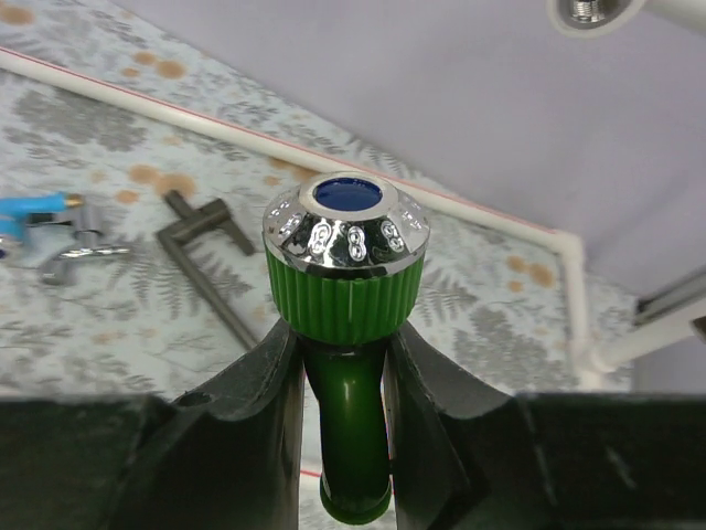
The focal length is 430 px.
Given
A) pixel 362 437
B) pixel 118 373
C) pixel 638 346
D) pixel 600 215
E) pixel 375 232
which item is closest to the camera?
pixel 375 232

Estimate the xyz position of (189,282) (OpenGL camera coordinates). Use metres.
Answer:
(-0.174, -0.017, -0.464)

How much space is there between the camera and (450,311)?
1.756 feet

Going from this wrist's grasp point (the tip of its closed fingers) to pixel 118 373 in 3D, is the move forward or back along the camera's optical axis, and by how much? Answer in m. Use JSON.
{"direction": "forward", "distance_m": 0.251}

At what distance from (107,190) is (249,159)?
175mm

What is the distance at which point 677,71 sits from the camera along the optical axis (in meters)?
0.442

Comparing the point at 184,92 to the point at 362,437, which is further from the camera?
the point at 184,92

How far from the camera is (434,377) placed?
8.7cm

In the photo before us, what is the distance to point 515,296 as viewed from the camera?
1.892 ft

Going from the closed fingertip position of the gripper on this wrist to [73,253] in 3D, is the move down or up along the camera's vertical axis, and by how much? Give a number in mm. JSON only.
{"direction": "up", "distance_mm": 31}

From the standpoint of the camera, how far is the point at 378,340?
0.113 meters

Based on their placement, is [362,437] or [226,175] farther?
[226,175]

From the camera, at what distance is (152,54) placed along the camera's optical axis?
0.628m

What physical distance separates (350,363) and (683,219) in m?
0.616

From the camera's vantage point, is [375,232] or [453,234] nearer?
[375,232]

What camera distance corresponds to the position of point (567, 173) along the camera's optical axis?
0.568 metres

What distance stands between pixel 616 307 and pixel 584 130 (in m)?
0.264

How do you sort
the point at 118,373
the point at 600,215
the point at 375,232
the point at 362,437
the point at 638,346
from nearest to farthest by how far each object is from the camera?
the point at 375,232 → the point at 362,437 → the point at 118,373 → the point at 638,346 → the point at 600,215

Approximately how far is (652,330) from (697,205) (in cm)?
21.2

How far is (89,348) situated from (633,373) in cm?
66.5

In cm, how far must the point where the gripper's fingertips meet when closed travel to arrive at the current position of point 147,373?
33.1

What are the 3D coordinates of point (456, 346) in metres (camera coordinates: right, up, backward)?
(0.125, -0.094, -0.512)

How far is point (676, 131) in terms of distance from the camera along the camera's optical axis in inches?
18.96

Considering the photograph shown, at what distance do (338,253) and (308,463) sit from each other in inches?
14.36

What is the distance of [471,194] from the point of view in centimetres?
64.9

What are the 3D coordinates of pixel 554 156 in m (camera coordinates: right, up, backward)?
(0.264, 0.143, -0.558)

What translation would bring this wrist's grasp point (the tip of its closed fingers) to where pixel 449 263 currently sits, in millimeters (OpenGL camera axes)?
(133, 22, -425)
